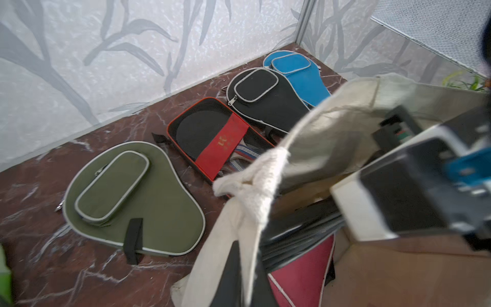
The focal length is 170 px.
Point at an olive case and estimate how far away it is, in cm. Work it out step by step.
Location: (148, 202)
Edges: (96, 156), (159, 255)
Apparent size = sqrt((159 - 96)^2 + (255 - 156)^2) = 117 px
True size: about 24.7 cm
Distance = focal length * true size / apparent size = 170 * 24.7 / 117 = 35.9 cm
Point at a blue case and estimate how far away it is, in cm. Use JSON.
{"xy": [302, 77], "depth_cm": 57.3}
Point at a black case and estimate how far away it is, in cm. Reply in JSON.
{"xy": [268, 103], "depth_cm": 49.2}
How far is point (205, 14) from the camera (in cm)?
46.4
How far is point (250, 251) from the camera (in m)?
0.07
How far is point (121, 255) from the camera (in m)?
0.31
